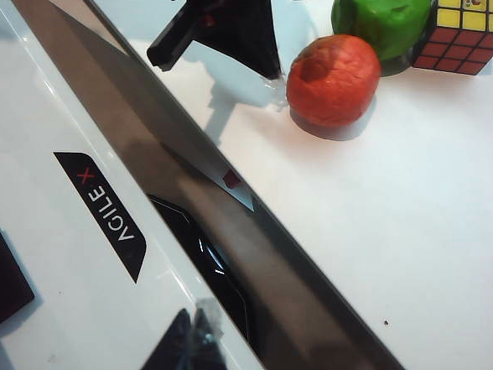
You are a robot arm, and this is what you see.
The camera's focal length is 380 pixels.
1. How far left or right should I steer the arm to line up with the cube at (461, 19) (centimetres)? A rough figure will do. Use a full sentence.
To be in line with the cube at (461, 19), the fingertips should slide 19 cm right.
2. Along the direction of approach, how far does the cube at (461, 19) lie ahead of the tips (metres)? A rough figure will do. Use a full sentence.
Counting only the direction the gripper points, the cube at (461, 19) is ahead of the jaw tips by 0.26 m.
